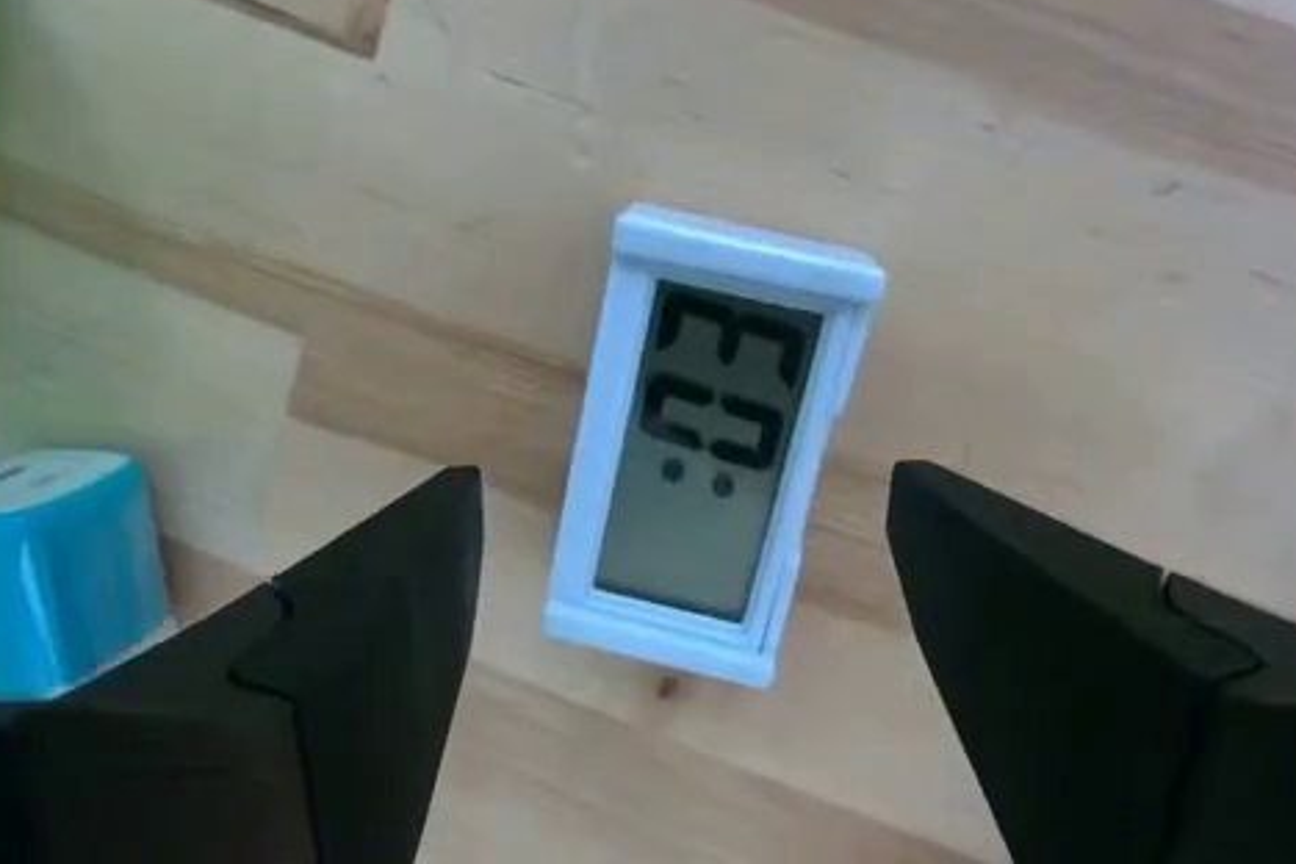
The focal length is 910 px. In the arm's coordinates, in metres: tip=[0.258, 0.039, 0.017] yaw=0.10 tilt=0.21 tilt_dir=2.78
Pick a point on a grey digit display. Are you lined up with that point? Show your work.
Grey digit display: pixel (724, 369)
Going straight down, the gripper lands at: (722, 467)
Offset right in the picture ≈ 0.000 m
Offset up in the picture ≈ 0.014 m
Picture right, in the arm's axes = (cos(yaw), sin(yaw)) = (cos(0.10), sin(0.10)) = (0.995, 0.100)
Picture up, in the arm's axes = (-sin(yaw), cos(yaw)) = (-0.100, 0.995)
Move = offset right · picture right + offset up · picture up = 0.000 · (0.995, 0.100) + 0.014 · (-0.100, 0.995) = (-0.001, 0.014) m
New position = tip + move = (0.258, 0.039) + (-0.001, 0.014) = (0.257, 0.053) m
Distance to move = √((-0.001)² + 0.014²) = 0.014 m
Lined up (within 0.02 m)? 0.014 < 0.02, so yes
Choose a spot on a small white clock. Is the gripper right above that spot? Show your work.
Small white clock: pixel (743, 306)
Going straight down, the gripper lands at: (722, 467)
Offset right in the picture ≈ 0.002 m
Offset up in the picture ≈ 0.023 m
Picture right, in the arm's axes = (cos(yaw), sin(yaw)) = (cos(0.10), sin(0.10)) = (0.995, 0.100)
Picture up, in the arm's axes = (-sin(yaw), cos(yaw)) = (-0.100, 0.995)
Move = offset right · picture right + offset up · picture up = 0.002 · (0.995, 0.100) + 0.023 · (-0.100, 0.995) = (0.000, 0.023) m
New position = tip + move = (0.258, 0.039) + (0.000, 0.023) = (0.258, 0.062) m
Distance to move = √(0.000² + 0.023²) = 0.023 m
Lined up (within 0.02 m)? 0.023 ≥ 0.02, so no
